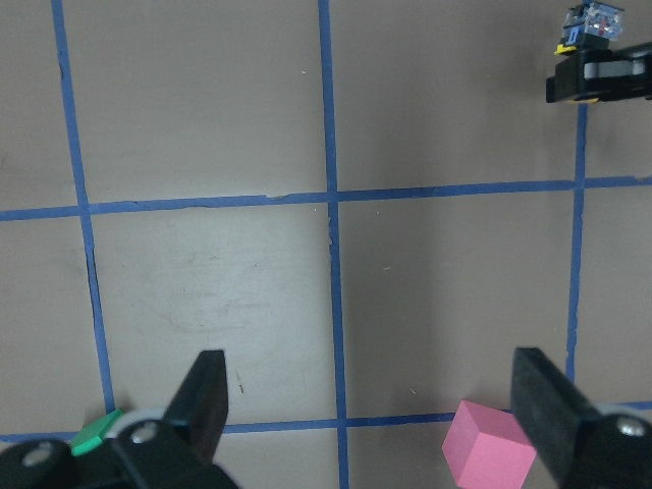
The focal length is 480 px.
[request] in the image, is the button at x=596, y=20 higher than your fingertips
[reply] Yes.
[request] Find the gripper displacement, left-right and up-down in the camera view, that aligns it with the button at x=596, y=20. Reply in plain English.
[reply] 17.4 centimetres to the right and 15.8 centimetres up, then it's aligned.
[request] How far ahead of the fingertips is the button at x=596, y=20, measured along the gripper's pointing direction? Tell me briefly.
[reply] Estimated 22.6 centimetres.
